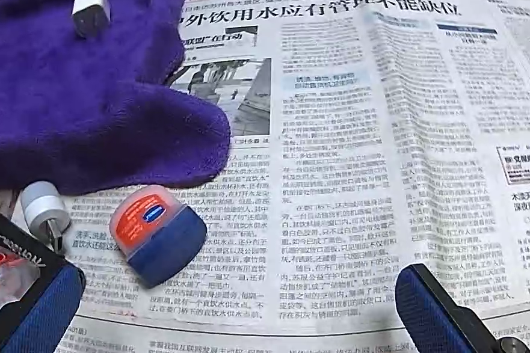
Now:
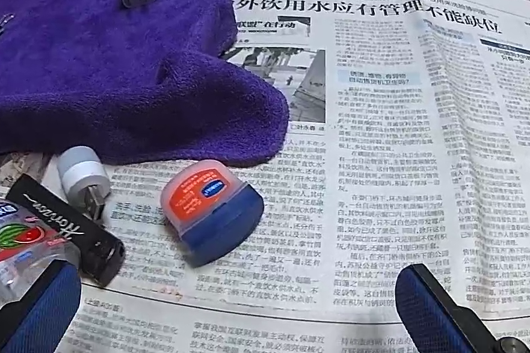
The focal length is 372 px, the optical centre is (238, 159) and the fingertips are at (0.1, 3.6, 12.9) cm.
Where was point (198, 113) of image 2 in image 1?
[141, 140]
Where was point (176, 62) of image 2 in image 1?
[113, 94]
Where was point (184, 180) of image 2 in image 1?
[128, 207]
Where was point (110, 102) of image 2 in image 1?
[64, 137]
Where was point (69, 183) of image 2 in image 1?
[30, 218]
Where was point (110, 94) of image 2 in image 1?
[65, 128]
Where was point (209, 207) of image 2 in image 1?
[150, 233]
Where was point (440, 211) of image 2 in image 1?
[389, 215]
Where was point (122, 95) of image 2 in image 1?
[74, 129]
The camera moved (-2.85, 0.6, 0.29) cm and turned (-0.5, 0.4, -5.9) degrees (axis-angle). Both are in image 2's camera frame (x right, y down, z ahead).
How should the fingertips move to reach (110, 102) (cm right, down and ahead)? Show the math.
In image 1: (64, 137)
Lens distortion: too large to triangulate
Depth ≈ 16.0 cm
Right of the camera ≈ -5.8 cm
Down from the camera ≈ -2.6 cm
Offset = (right, down, depth) - fingertips = (-5.8, -2.6, 16.0) - (0.1, 3.6, 12.9) = (-5.9, -6.2, 3.1) cm
Between the fingers? no
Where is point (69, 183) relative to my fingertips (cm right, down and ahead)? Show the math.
In image 1: (30, 218)
Lens distortion: too large to triangulate
Depth ≈ 15.6 cm
Right of the camera ≈ -7.7 cm
Down from the camera ≈ 1.1 cm
Offset = (right, down, depth) - fingertips = (-7.7, 1.1, 15.6) - (0.1, 3.6, 12.9) = (-7.8, -2.5, 2.7) cm
Between the fingers? no
